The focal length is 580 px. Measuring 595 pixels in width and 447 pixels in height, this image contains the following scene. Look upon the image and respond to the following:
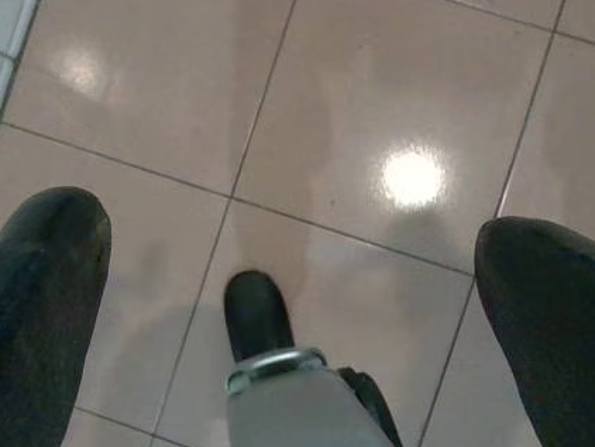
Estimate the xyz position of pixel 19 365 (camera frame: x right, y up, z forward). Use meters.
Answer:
(-0.031, -0.016, 0.063)

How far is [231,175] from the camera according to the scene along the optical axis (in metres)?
0.649

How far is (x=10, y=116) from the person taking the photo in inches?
24.97

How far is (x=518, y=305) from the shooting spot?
92mm

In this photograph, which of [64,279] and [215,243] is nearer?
[64,279]

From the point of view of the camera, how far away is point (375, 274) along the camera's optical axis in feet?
2.170

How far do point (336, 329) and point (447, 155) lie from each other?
0.231m

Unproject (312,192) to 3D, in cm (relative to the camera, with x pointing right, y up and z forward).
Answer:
(1.6, 3.5, 65.3)

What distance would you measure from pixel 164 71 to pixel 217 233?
194 mm

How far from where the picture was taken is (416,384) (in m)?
0.666

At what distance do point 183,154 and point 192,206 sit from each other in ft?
0.197

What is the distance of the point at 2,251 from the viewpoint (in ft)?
0.237

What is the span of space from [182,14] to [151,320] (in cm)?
35.3

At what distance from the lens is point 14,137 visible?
63.9 centimetres

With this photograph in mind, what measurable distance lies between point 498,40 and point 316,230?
29.1cm

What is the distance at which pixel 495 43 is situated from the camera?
64.1cm

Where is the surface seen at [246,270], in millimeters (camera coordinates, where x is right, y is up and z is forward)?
(-60, -53, 661)

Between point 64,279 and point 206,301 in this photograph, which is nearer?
point 64,279

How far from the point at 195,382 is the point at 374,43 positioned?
0.437 metres

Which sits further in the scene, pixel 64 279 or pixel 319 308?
pixel 319 308

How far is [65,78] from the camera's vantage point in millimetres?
634
